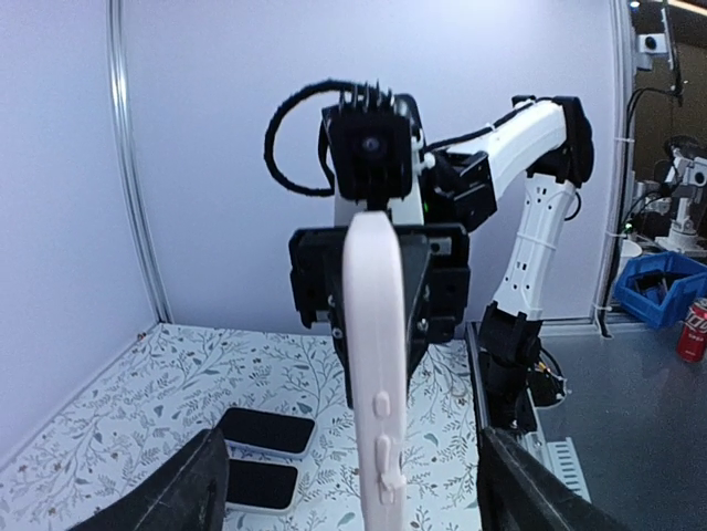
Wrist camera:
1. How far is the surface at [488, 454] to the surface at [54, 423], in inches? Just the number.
28.9
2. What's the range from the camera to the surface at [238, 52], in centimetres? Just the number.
63.8
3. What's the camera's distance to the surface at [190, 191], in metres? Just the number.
0.763
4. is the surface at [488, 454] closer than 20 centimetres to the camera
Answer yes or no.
yes
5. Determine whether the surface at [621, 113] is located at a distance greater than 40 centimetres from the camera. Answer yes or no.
yes
